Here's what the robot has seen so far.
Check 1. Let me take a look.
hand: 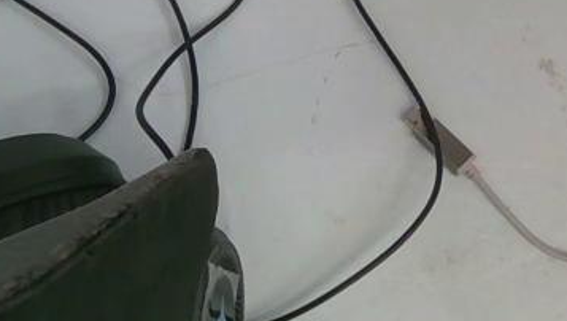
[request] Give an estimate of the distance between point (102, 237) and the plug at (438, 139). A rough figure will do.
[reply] 33cm
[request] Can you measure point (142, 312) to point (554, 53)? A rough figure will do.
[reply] 38cm
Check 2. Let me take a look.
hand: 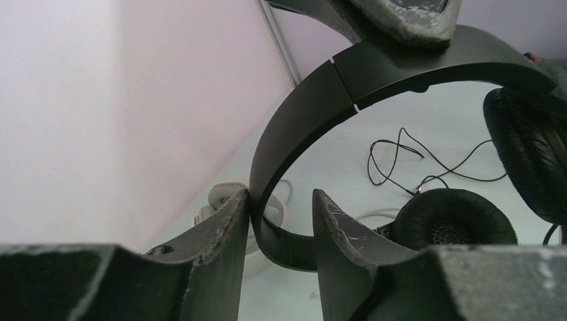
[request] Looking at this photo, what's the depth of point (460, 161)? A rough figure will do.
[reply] 50cm
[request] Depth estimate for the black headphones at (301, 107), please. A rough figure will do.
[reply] 11cm
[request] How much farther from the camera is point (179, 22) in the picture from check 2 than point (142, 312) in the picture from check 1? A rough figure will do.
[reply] 57cm
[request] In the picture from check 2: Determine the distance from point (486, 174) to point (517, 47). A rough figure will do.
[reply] 37cm
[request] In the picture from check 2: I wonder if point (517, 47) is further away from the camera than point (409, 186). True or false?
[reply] true
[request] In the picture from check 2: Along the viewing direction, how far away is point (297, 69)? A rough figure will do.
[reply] 100cm
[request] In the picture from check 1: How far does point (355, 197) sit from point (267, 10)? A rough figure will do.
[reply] 13cm
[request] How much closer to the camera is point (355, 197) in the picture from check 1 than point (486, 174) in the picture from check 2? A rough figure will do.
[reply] 6cm
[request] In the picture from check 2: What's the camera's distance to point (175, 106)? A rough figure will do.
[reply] 70cm
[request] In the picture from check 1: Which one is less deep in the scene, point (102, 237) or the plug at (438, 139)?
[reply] point (102, 237)
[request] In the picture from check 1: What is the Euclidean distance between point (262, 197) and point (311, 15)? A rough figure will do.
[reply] 12cm
